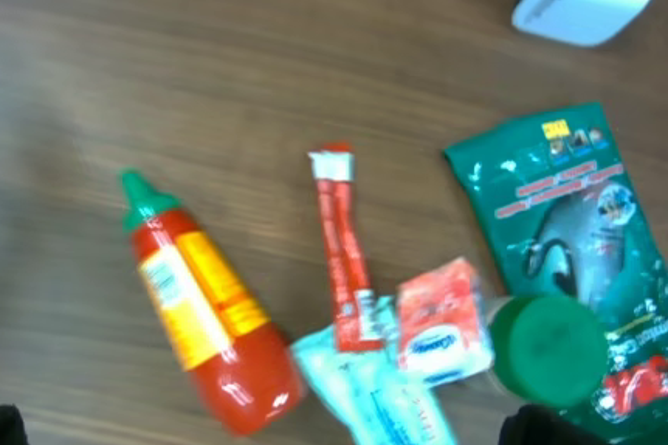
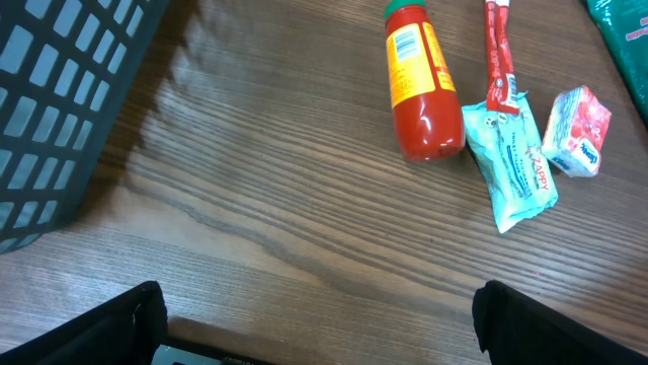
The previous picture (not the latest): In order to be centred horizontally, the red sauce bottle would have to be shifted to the right.
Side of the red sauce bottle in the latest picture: right.
